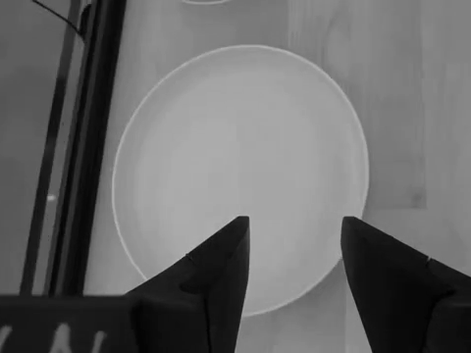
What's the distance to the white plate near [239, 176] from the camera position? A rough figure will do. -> 9 inches
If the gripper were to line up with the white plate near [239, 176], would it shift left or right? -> left
